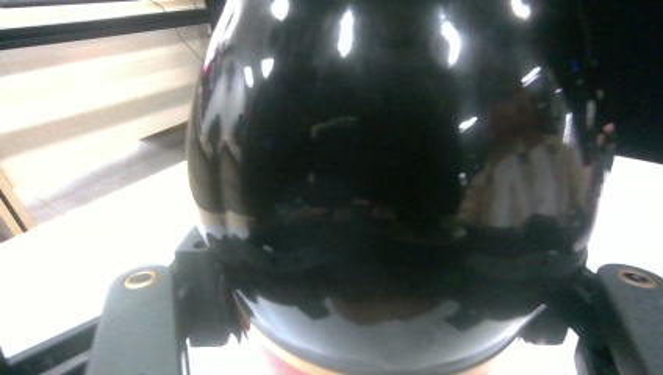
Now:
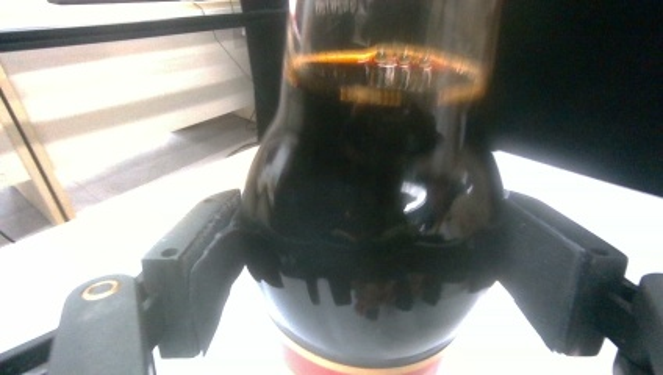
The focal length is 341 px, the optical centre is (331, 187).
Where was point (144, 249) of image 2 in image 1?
[110, 260]
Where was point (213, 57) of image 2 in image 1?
[180, 58]
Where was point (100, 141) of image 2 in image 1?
[63, 153]
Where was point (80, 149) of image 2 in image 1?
[41, 163]
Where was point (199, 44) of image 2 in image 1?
[163, 45]
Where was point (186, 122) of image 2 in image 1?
[157, 128]
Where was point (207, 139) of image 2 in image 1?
[179, 145]
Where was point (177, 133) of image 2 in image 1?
[147, 140]
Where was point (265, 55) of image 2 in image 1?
hidden
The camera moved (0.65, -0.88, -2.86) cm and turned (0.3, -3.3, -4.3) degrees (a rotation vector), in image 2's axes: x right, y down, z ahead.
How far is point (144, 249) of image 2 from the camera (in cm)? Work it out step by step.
Match in image 1: (110, 260)
Lens distortion: small
Without the rotation = (110, 260) rotated by (-0.3, 3.3, 4.3) degrees = (132, 244)
Disparity in x = 132 - 144 = -12 px
Pixels from centre = 132 - 331 = -199 px
Depth = (focal length · move right - pixels from centre · move ahead) / disparity = (341 · 0.65 - (-199) · (-2.86)) / (-12) = (221.65 - 569.14) / (-12) = -347.49 / (-12) = 29.0 cm
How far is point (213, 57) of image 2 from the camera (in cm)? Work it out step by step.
Match in image 1: (180, 58)
Lens distortion: small
Without the rotation = (180, 58) rotated by (-0.3, 3.3, 4.3) degrees = (213, 53)
Disparity in y = 53 - 57 = -4 px, too small to triangulate
Depth by eye ≈ 155.7 cm
